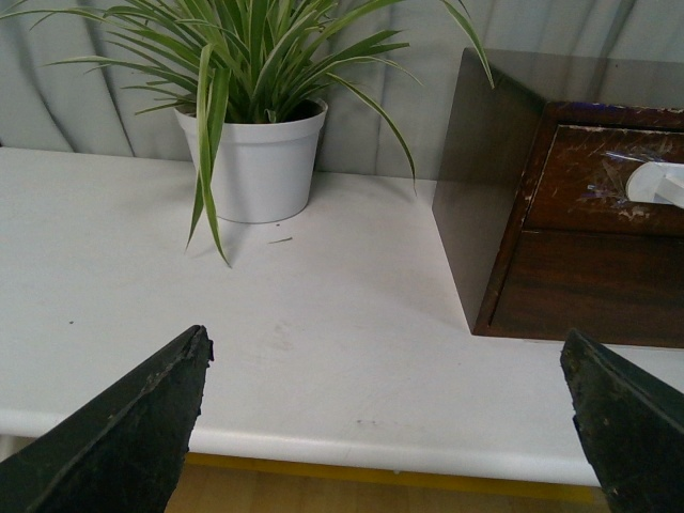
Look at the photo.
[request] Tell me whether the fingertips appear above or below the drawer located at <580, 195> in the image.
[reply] Below.
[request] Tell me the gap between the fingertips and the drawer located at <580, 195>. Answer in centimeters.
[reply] 27.0 centimeters.
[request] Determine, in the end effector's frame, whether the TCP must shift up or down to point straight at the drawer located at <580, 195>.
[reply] Down.
